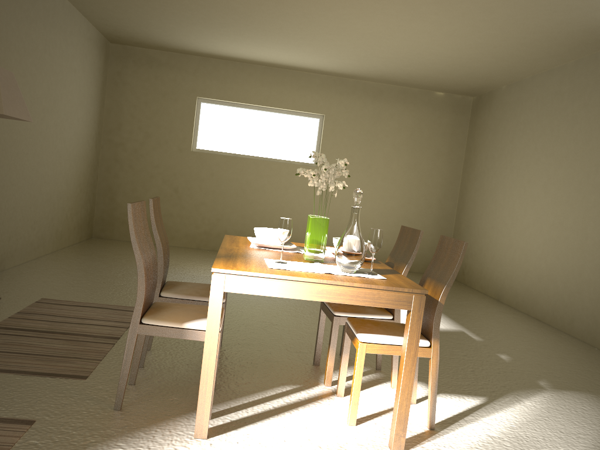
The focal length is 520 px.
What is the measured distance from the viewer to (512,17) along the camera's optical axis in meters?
4.85

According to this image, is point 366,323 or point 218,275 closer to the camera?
point 218,275

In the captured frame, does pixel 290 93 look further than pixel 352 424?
Yes

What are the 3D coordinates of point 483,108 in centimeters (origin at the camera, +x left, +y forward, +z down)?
(-286, 808, -182)

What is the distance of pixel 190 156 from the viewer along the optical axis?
8.16 meters

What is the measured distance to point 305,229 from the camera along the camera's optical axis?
332 inches

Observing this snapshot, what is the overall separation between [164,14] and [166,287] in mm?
4154

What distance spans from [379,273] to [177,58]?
6386 millimetres

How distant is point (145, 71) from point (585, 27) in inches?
234

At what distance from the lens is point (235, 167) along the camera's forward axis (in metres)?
8.24

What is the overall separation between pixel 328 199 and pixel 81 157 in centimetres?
374

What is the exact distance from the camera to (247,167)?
826cm

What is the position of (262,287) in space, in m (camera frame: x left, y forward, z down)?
(0.17, 2.34, 0.28)

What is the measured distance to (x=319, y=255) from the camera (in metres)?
2.90

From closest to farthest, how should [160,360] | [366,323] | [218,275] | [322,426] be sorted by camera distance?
1. [218,275]
2. [322,426]
3. [366,323]
4. [160,360]

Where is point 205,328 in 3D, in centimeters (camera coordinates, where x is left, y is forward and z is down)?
(46, 253, 50)

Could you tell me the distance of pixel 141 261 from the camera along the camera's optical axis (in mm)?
2490

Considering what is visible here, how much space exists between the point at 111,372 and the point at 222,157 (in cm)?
555

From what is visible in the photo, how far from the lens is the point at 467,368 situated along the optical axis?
389 centimetres

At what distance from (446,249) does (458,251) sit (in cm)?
16

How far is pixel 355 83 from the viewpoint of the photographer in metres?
8.32

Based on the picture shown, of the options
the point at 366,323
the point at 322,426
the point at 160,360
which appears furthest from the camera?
the point at 160,360

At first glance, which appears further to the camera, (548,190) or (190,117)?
(190,117)
